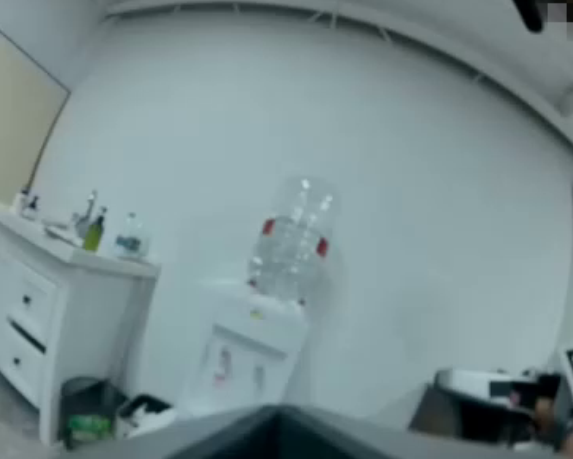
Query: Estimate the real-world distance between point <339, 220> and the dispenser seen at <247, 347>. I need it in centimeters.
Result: Roughly 69.2cm.
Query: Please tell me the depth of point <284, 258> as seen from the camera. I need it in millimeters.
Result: Roughly 755mm.
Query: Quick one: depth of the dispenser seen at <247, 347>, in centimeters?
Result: Roughly 64.8cm.
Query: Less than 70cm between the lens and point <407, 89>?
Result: No.
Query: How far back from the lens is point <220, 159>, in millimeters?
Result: Roughly 1194mm.
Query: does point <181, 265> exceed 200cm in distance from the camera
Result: No.
